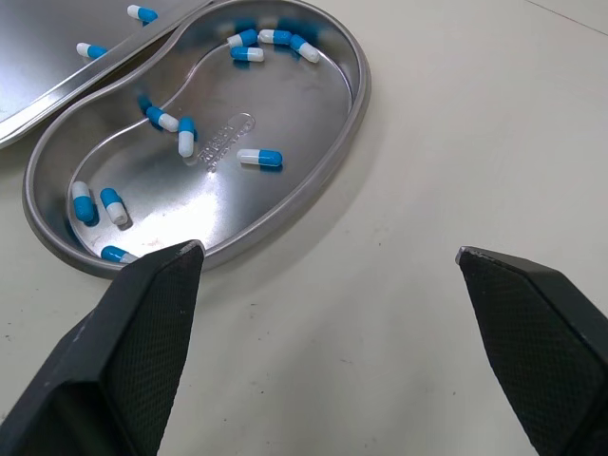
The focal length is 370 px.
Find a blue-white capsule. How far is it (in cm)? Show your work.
Location: (262, 157)
Edge pixels: (237, 157), (281, 157)
Size in the image = 281 - 237 = 44 px
Real size ≈ 2.3 cm
Distance = focal length * real size / size in the image = 370 * 2.3 / 44 = 19.3 cm
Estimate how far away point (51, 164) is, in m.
0.164
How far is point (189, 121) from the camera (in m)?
0.190
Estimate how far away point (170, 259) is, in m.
0.080
